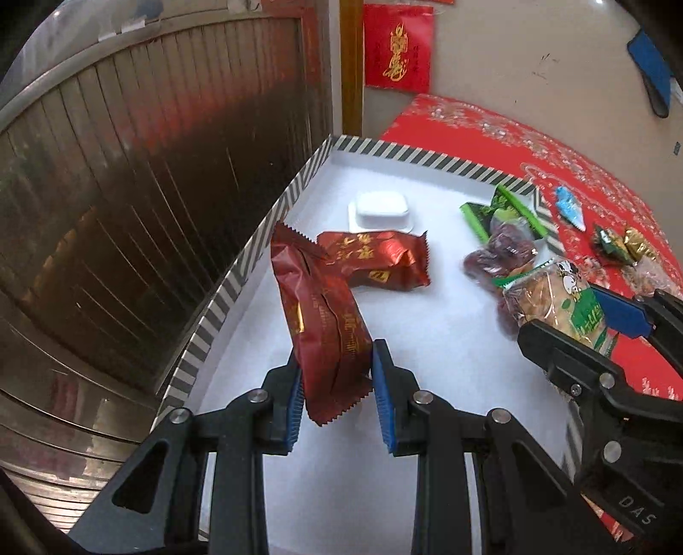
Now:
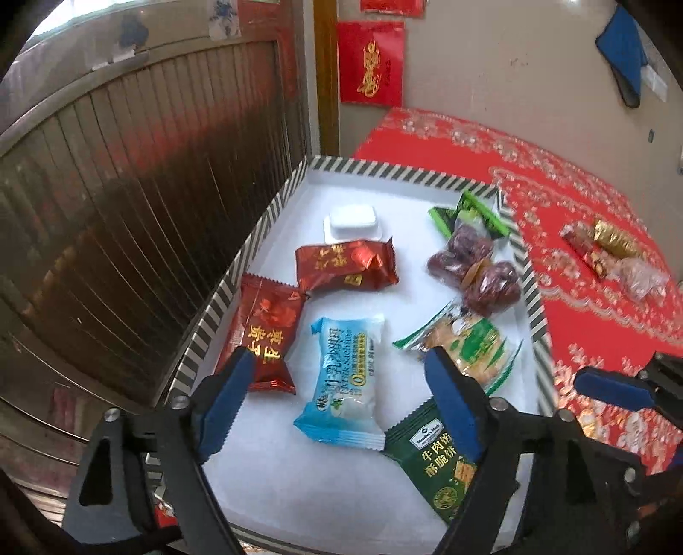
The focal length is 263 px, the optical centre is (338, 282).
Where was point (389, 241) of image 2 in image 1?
[422, 235]
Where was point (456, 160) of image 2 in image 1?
[487, 152]
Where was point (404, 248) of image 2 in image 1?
[437, 244]
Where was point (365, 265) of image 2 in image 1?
[394, 260]
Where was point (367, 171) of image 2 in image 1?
[397, 155]
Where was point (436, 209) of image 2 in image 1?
[469, 205]
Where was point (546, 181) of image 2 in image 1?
[576, 183]
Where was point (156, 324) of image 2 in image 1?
[162, 310]
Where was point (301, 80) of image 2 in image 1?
[324, 61]
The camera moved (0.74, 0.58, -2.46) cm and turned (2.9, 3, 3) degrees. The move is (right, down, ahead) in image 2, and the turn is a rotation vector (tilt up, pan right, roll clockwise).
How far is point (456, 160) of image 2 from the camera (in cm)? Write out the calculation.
Same point in image 1: (487, 152)
Lens distortion: too large to triangulate
Estimated depth: about 35.8 cm
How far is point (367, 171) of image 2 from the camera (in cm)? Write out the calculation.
Same point in image 1: (397, 155)
Lens distortion: too large to triangulate
Estimated depth: about 26.3 cm
